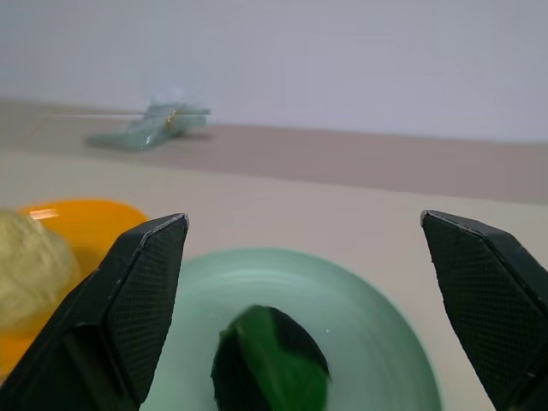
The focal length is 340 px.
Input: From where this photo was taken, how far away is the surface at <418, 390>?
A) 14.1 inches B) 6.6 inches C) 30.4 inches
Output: B
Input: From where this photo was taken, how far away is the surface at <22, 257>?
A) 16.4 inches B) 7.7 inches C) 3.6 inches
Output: B
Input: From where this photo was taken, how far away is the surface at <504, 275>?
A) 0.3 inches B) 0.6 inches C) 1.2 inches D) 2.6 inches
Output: D
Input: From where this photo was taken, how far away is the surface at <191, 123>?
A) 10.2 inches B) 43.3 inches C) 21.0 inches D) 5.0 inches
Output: C
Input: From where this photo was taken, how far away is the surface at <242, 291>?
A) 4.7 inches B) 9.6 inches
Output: B
